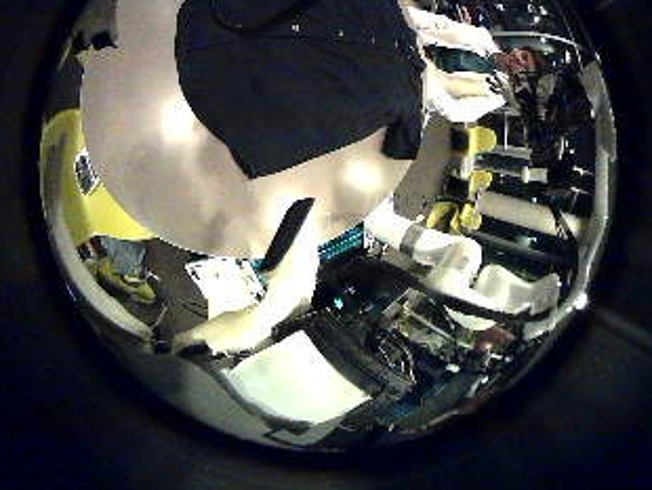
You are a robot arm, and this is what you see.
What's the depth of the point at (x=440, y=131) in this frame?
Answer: The point at (x=440, y=131) lies at roughly 61.4 inches from the camera.
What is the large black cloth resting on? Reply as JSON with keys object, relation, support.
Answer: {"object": "large black cloth", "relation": "on", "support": "pale round-edged table"}
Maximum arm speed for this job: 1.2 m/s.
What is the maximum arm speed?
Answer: 1.2 m/s
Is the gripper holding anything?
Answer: No gripper can be clearly made out in this view, so I can't tell if anything is held.
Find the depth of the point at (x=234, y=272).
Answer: Relative to the camera, the point at (x=234, y=272) sits at a depth of 13.7 inches.
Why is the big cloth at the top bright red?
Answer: It isn't red; the big cloth at the top is black.
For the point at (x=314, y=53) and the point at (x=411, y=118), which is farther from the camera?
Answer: Measured from the camera, the farther of the point at (x=314, y=53) and the point at (x=411, y=118) is the point at (x=411, y=118).
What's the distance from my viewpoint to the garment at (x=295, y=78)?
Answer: In this image, the depth of the garment at (x=295, y=78) is roughly 5.4 inches.
